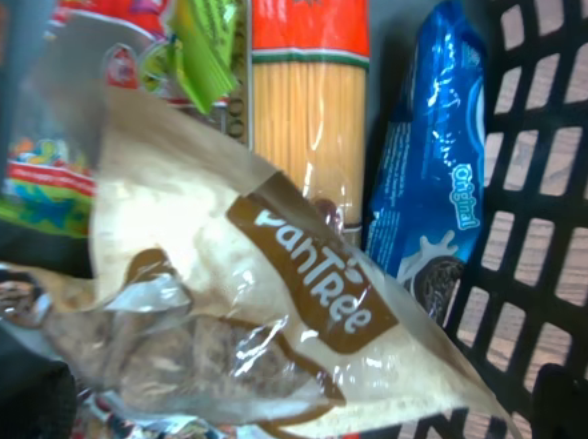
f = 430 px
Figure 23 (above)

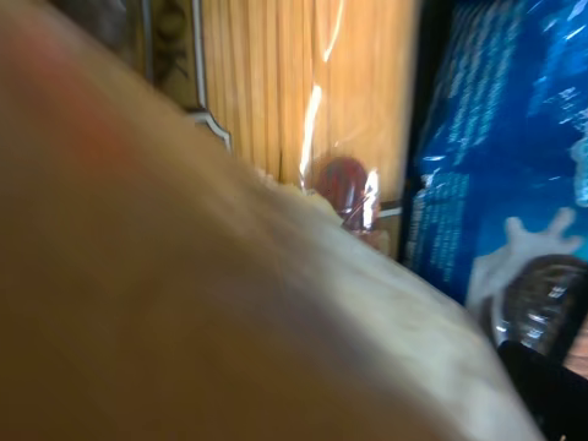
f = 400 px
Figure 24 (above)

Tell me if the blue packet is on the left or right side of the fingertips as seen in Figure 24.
Right.
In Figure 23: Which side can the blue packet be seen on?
Right.
